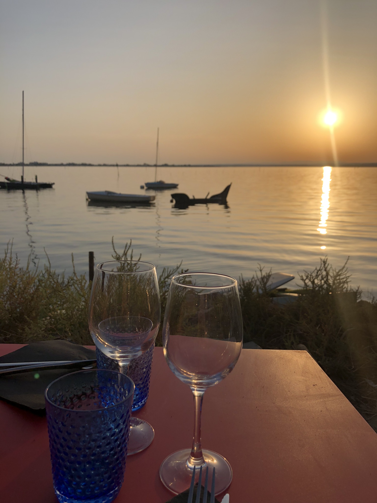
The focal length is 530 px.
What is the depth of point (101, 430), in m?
0.585
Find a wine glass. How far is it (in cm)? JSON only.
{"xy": [200, 360], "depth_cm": 59.3}
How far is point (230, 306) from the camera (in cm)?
59.2
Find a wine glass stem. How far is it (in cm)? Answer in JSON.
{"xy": [196, 438], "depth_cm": 59.4}
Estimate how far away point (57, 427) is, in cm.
58.5
